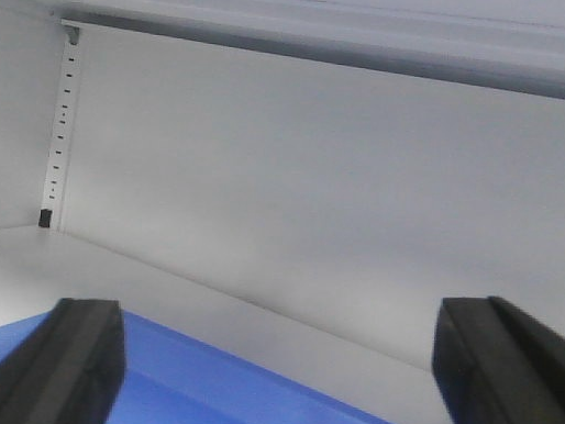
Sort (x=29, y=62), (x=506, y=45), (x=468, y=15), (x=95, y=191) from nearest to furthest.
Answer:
(x=468, y=15) < (x=506, y=45) < (x=29, y=62) < (x=95, y=191)

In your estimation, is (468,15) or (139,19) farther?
(139,19)

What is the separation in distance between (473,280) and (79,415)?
1.556ft

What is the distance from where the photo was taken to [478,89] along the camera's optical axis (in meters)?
0.48

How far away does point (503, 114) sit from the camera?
1.568 ft

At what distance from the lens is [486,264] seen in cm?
49.7

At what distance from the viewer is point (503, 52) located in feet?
0.98

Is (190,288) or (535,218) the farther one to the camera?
(190,288)

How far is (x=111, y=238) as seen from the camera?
677 mm

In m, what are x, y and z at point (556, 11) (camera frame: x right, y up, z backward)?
(0.105, 0.077, -0.208)

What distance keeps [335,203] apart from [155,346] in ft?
0.77

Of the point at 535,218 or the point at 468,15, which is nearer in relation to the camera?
the point at 468,15

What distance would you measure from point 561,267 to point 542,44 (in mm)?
259

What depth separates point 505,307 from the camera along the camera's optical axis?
0.354 ft

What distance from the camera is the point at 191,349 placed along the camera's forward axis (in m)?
0.40

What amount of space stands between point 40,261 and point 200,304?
0.602 ft

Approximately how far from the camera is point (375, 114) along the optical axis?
0.53 metres

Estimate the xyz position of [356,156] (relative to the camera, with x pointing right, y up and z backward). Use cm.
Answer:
(7.4, 5.5, -53.9)

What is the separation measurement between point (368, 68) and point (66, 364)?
0.48m

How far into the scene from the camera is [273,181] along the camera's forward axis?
0.58m

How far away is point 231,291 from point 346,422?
0.28 m

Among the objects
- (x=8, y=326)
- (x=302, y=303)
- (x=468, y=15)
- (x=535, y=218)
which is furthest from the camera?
(x=302, y=303)

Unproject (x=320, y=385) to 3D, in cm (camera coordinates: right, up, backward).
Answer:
(3.1, -14.0, -44.6)
